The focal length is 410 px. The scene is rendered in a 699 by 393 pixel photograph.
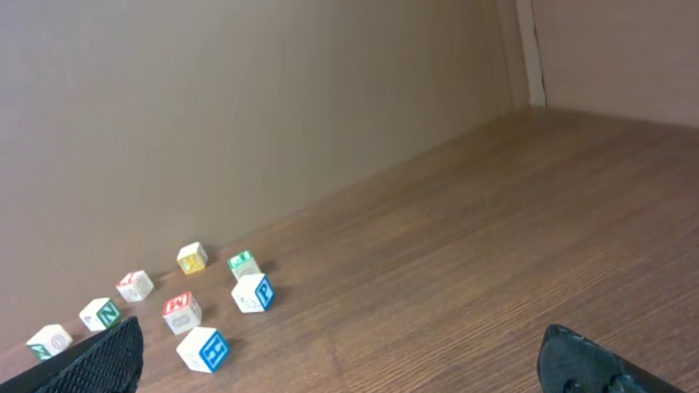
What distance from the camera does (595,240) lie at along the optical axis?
14.69 inches

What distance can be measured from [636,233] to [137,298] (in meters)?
0.592

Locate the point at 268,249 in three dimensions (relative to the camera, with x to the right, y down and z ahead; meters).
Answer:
(-0.113, 0.073, 0.570)

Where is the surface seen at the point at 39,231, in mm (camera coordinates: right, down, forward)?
(-418, 47, 542)

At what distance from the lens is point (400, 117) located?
65.2cm

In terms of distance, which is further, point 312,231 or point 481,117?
point 481,117

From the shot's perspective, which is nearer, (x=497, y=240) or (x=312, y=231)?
(x=497, y=240)

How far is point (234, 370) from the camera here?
381 millimetres

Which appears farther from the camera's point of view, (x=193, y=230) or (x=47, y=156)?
(x=193, y=230)

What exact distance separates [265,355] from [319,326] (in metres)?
0.056

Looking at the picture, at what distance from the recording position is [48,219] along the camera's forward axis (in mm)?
541

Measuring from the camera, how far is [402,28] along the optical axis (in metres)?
0.607

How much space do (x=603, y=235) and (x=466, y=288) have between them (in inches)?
5.25

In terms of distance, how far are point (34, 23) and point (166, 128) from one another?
0.184m

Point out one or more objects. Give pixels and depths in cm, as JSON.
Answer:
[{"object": "pale corner strip", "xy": [525, 34], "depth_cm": 65.7}, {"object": "side panel", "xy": [650, 29], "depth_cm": 48.4}]

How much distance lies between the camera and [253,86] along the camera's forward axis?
0.569 m

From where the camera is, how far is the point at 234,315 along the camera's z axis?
0.459 m

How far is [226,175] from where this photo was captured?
598 mm
